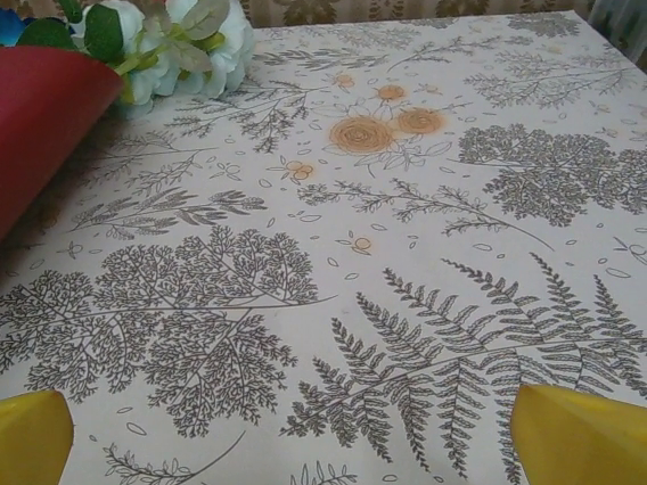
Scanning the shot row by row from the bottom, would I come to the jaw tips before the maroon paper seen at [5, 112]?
Yes.

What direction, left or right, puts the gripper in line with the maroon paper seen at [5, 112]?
Relative to the gripper, the maroon paper seen at [5, 112] is on the left.

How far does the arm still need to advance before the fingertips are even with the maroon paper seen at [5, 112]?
Along the tool axis, the maroon paper seen at [5, 112] sits beyond the tool tip by 5.3 inches.

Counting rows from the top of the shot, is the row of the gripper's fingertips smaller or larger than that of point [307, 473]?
The row number is smaller for the gripper's fingertips.

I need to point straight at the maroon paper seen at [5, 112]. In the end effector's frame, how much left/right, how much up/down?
To center the maroon paper seen at [5, 112] on the tool axis, the gripper moves 4.9 inches to the left and 1.6 inches up.

